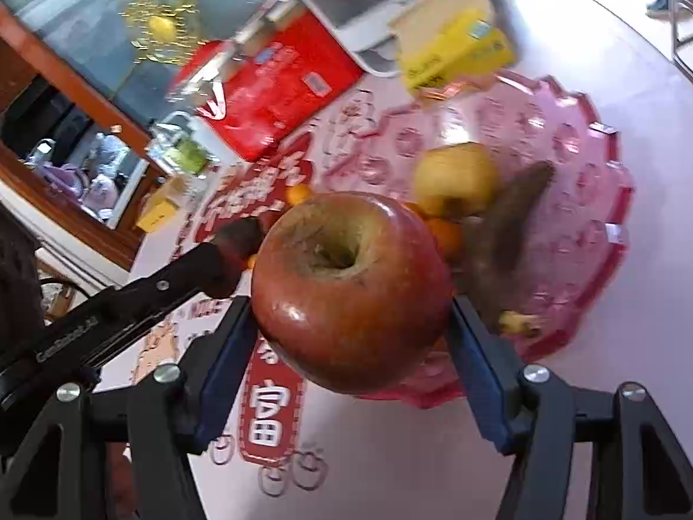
- Hey, how wide's the red apple seen at (350,284)? (Unit: mm) Roughly is fine.
- 61 mm
- Compute the norm of the vector from the red apple seen at (350,284) to the pink tray seen at (577,241). (Unit: mm) Roughly is fine.
- 172 mm
- depth of the pink tray
(Unit: mm) Roughly is fine.
- 192 mm
